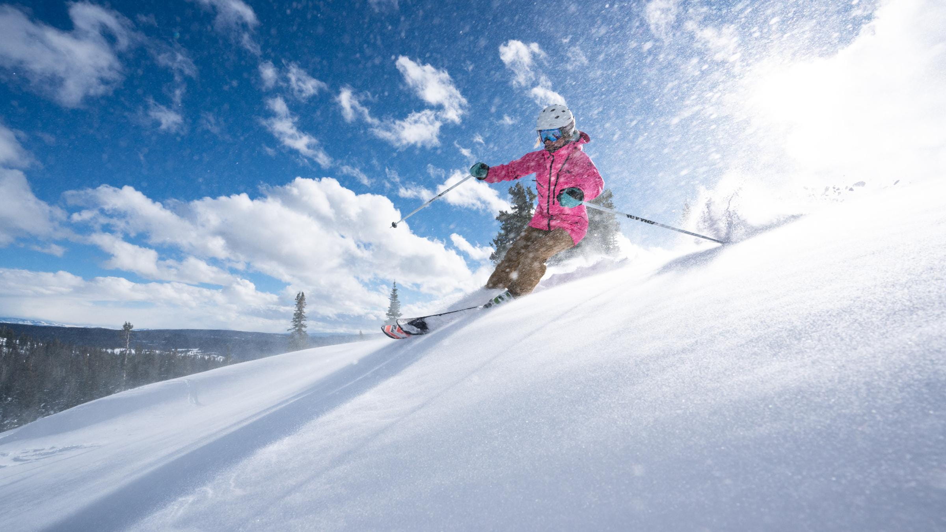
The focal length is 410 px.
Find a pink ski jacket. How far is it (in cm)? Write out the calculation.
Position in the image: (554, 183)
Endpoints: (521, 158), (587, 216)
Span in pixels = √((587 - 521)² + (216 - 158)²) = 88 px
Actual span ≈ 69.6 cm
Distance = focal length × actual span / span in pixels = 410 × 69.6 / 88 = 324.3 cm
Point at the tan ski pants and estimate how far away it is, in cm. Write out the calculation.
Position in the image: (528, 259)
Endpoints: (489, 288), (564, 229)
Span in pixels = √((564 - 489)² + (288 - 229)²) = 95 px
Actual span ≈ 77.0 cm
Distance = focal length × actual span / span in pixels = 410 × 77.0 / 95 = 332.3 cm
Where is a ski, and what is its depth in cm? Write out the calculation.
Position in the image: (436, 319)
Endpoints: (385, 334), (512, 296)
Span in pixels = √((512 - 385)² + (334 - 296)²) = 133 px
Actual span ≈ 101.2 cm
Distance = focal length × actual span / span in pixels = 410 × 101.2 / 133 = 312.0 cm
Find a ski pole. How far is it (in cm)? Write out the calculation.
Position in the image: (648, 220)
Endpoints: (582, 201), (724, 243)
Span in pixels = √((724 - 582)² + (243 - 201)²) = 148 px
Actual span ≈ 109.7 cm
Distance = focal length × actual span / span in pixels = 410 × 109.7 / 148 = 303.9 cm
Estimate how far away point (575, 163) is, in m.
3.21
